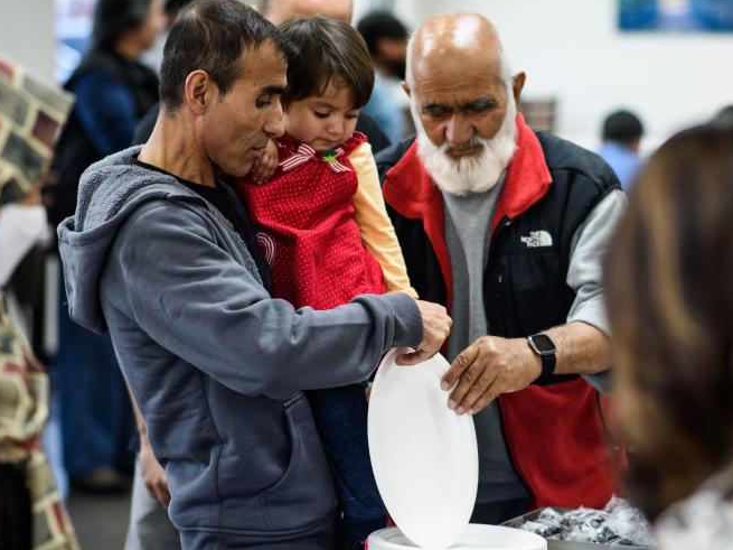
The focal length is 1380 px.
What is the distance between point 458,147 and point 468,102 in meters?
0.10

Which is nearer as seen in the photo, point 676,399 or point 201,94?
point 676,399

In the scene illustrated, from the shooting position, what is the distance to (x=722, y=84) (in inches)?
415

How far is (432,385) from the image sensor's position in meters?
2.54

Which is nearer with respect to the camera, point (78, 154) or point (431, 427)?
point (431, 427)

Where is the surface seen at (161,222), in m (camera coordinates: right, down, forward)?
(-0.32, -0.08, 2.15)

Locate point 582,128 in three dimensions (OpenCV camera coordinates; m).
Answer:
(1.70, -1.16, 10.80)

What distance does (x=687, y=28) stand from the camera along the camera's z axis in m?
10.6

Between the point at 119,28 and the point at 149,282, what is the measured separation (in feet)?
12.4

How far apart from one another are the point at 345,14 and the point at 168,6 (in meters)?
3.55

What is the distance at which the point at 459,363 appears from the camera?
2.53m

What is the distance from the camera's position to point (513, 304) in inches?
113

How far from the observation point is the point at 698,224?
1.26 meters

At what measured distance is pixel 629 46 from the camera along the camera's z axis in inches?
420

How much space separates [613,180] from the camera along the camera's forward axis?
2.96 m

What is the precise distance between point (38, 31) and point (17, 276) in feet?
4.09

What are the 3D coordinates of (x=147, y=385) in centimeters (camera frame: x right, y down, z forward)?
(-36, 18, 226)

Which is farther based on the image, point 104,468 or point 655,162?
point 104,468

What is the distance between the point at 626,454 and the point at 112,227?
1302 millimetres

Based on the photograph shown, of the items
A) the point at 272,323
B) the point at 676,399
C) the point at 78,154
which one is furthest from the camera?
the point at 78,154

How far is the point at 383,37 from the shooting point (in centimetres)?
569

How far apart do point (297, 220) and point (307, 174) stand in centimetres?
9

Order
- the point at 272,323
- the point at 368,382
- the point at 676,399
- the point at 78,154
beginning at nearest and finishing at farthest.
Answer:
the point at 676,399, the point at 272,323, the point at 368,382, the point at 78,154
